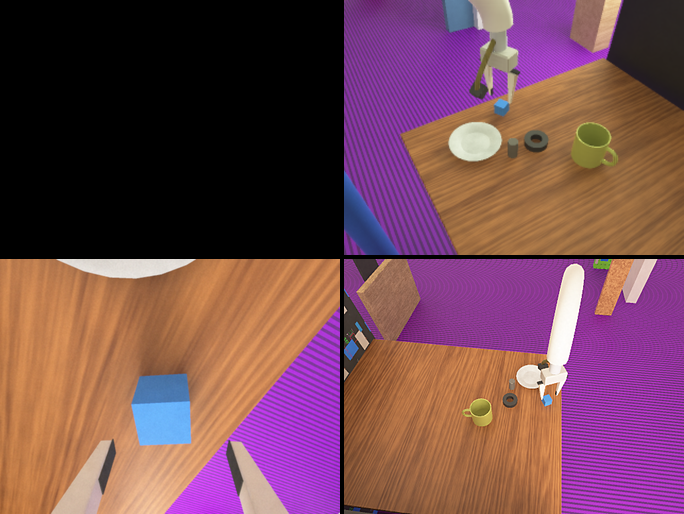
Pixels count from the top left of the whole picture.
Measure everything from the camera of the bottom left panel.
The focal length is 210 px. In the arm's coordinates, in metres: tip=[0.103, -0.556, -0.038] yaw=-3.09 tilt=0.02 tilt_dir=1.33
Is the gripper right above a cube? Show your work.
Cube: at (162, 410)
Spot straight below the gripper: (171, 428)
Offset right in the image ≈ -0.005 m
Offset up in the image ≈ 0.013 m
Image right, in the arm's axes = (cos(yaw), sin(yaw)) = (cos(-3.09), sin(-3.09)) = (-0.999, -0.052)
Image up, in the arm's axes = (-sin(yaw), cos(yaw)) = (0.052, -0.999)
Move = offset right × image right + offset up × image up = -0.005 × (-0.999, -0.052) + 0.013 × (0.052, -0.999) = (0.006, -0.013) m
Goal = tip + move = (0.103, -0.556) + (0.006, -0.013) = (0.109, -0.569) m
Distance to move = √(0.006² + (-0.013)²) = 0.014 m
Lined up (within 0.02 m)? 0.014 < 0.02, so yes
